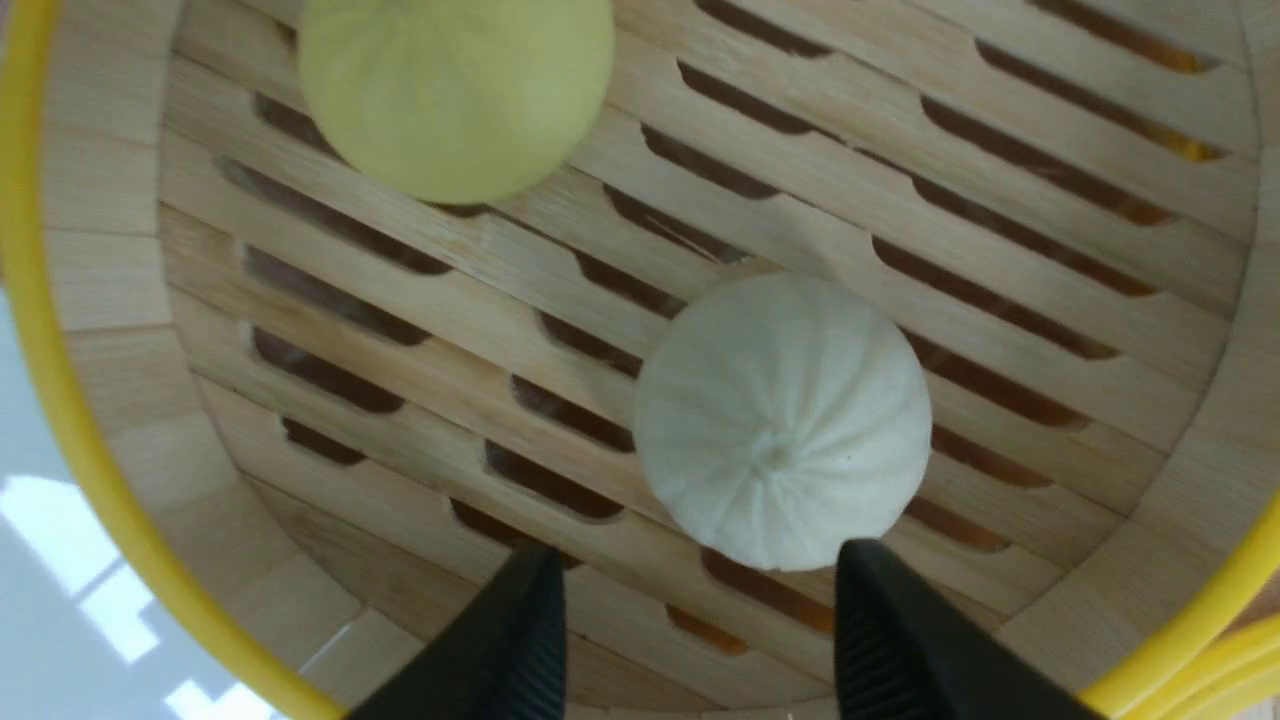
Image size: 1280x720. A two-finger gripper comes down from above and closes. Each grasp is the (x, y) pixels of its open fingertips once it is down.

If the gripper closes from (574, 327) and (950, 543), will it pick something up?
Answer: Yes

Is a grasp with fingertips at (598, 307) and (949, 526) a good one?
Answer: Yes

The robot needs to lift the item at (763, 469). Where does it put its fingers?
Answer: [[629, 544], [919, 274]]

